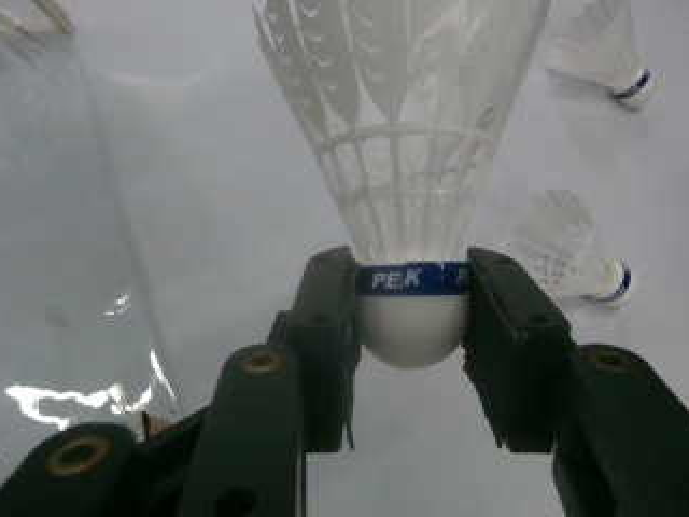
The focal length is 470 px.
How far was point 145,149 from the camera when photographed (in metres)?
0.24

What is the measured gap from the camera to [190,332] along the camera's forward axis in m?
0.22

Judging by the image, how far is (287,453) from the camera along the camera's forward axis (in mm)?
54

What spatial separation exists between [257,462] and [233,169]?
21.7 cm

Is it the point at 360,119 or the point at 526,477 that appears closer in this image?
the point at 360,119

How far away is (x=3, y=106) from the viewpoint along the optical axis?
233 millimetres

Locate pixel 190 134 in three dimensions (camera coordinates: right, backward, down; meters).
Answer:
(-0.082, -0.254, -0.066)

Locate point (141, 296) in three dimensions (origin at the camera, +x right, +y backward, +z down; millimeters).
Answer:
(-92, -216, 17)

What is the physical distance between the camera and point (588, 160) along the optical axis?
32.3 centimetres

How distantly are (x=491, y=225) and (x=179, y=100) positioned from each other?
7.60 inches

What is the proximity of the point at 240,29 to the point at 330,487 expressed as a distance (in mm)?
262

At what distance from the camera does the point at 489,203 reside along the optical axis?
28.7 centimetres

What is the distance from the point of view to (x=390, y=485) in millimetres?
213

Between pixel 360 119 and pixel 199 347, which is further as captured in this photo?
pixel 199 347

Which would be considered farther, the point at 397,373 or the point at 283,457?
the point at 397,373

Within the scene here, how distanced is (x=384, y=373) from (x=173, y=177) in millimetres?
146

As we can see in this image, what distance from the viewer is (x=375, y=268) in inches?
3.68

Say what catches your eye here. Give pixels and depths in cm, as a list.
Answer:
- feathered shuttlecock (410, 162): 8.1 cm
